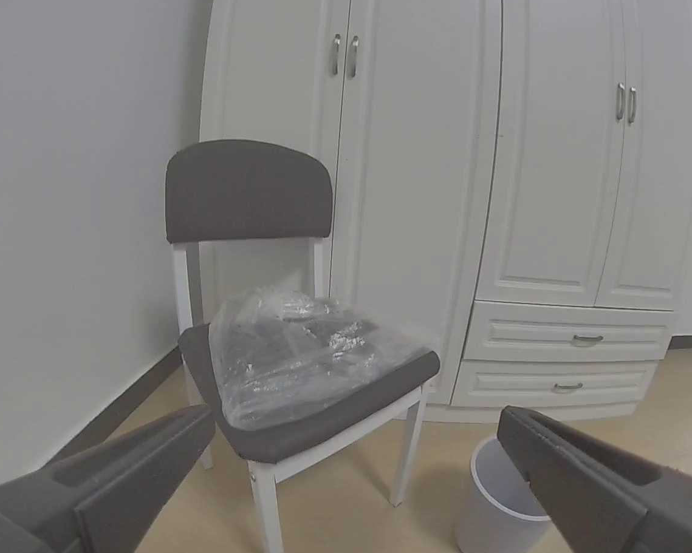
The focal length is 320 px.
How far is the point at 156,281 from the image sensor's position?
98.9cm

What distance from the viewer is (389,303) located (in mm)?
855

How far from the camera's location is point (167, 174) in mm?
520

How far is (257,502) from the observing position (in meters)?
0.37

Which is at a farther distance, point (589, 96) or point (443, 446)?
point (443, 446)

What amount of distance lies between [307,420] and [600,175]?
3.032 ft

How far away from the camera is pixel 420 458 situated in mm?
823

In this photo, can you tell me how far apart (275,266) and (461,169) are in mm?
553

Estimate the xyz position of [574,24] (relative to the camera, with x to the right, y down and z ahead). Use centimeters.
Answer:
(61.8, -67.1, 56.7)

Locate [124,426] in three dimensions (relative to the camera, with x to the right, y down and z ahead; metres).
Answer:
(-0.672, 0.466, 0.795)

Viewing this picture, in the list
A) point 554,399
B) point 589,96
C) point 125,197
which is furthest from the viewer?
point 554,399

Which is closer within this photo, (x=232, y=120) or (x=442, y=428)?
(x=232, y=120)

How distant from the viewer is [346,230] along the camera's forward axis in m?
0.81

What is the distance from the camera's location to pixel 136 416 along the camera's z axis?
84.3cm

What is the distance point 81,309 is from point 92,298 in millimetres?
48

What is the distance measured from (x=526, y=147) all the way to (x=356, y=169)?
443 mm

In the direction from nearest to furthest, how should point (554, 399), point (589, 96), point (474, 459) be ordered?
point (474, 459), point (589, 96), point (554, 399)

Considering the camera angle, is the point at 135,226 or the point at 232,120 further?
the point at 135,226

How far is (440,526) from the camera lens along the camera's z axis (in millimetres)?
604

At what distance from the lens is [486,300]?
2.692ft

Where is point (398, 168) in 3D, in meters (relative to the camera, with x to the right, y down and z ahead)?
(0.129, -0.268, 0.748)

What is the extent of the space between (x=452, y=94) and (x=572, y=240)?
0.51 metres

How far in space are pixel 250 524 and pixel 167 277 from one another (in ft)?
2.74
